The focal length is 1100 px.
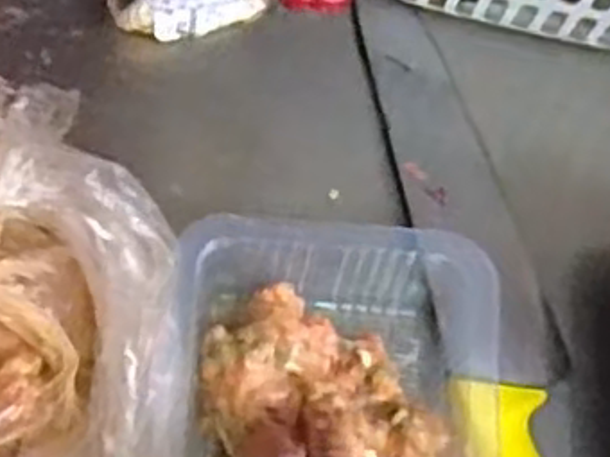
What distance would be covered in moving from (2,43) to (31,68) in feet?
0.064

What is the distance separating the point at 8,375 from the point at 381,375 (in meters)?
0.161

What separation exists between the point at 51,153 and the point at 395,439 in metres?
0.188

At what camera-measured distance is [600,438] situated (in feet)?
1.725

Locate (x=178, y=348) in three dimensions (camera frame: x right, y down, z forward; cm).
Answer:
(-5.3, 5.1, 46.0)

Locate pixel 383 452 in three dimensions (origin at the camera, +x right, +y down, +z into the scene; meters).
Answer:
(0.033, 0.095, 0.471)

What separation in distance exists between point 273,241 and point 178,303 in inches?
2.13

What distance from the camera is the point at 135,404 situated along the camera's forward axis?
0.444 meters

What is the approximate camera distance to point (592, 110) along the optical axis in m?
0.582

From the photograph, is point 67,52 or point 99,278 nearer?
point 99,278

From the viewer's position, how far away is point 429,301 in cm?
51.4

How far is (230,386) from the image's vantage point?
1.536 feet

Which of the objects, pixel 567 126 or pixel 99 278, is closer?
pixel 99 278

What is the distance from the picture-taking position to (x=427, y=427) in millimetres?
470

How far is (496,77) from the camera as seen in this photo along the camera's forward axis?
1.917 feet

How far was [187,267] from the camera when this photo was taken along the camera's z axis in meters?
0.472

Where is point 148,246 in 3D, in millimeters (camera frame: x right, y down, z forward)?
(-69, 8, 476)

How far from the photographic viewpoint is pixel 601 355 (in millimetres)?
534

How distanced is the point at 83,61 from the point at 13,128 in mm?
123

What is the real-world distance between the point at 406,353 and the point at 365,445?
6.3 centimetres
